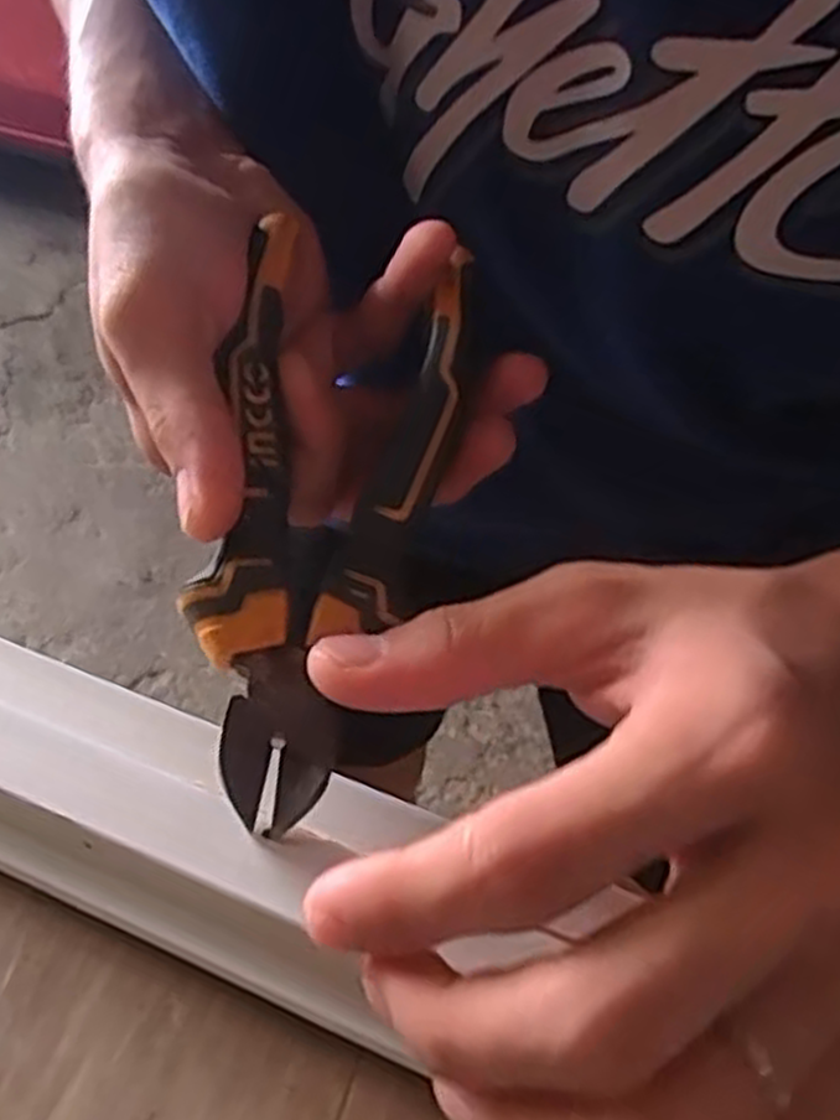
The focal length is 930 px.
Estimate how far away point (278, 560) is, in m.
0.20
